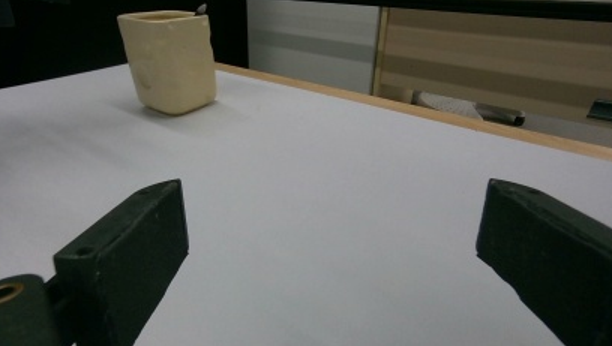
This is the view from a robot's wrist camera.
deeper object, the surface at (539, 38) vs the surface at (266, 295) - The surface at (539, 38).
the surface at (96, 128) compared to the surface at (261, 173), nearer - The surface at (261, 173).
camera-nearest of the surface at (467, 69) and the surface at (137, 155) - The surface at (137, 155).
